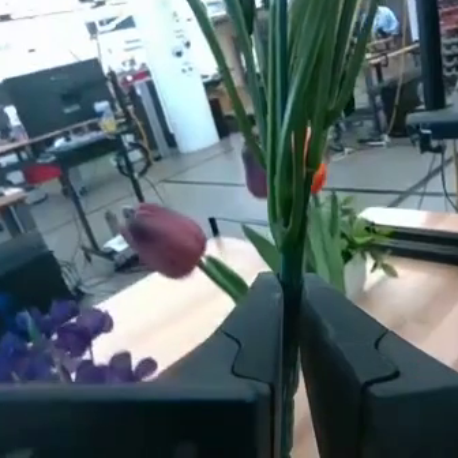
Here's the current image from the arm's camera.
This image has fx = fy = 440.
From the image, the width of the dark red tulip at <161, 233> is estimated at 4.6 centimeters.
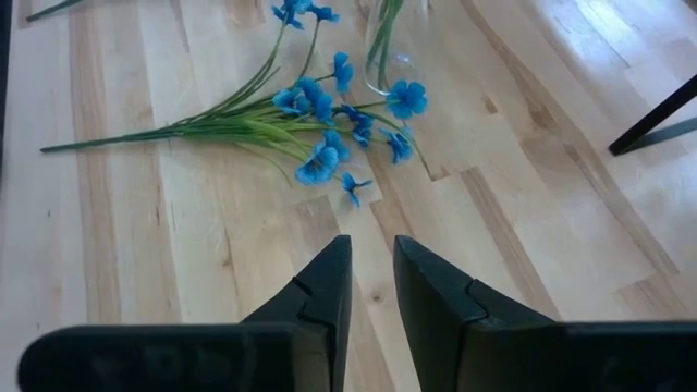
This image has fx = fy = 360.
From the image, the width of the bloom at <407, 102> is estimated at 3.6 centimeters.
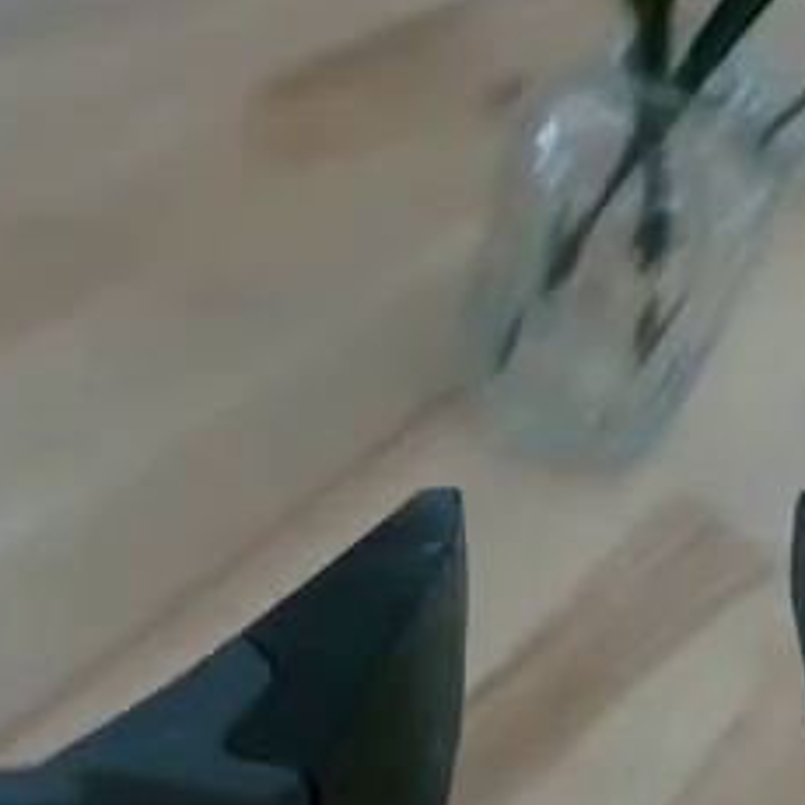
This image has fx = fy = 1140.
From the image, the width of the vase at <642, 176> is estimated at 5.5 centimeters.
